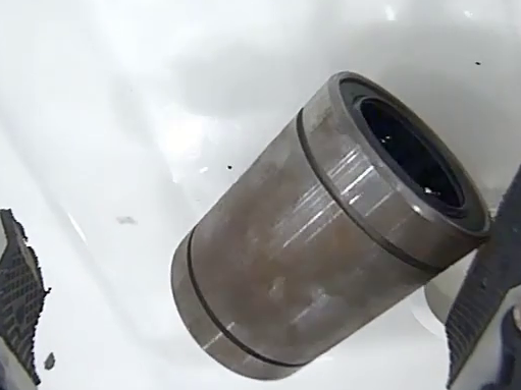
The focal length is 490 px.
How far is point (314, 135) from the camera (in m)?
0.11
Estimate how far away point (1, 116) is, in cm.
17.7
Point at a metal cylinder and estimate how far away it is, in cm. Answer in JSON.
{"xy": [310, 241], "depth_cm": 10.6}
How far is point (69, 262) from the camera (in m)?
0.20
